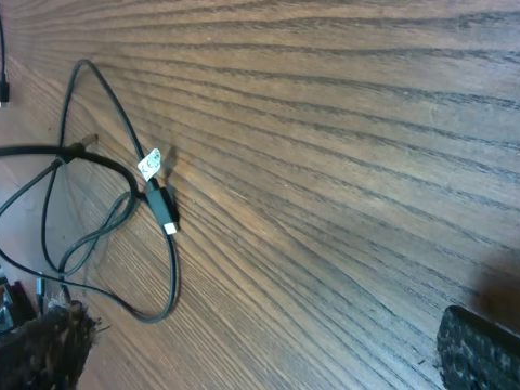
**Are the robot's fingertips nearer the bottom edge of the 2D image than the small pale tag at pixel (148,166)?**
yes

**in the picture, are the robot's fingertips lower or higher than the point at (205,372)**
higher

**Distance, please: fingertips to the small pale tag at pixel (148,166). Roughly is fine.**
14 cm

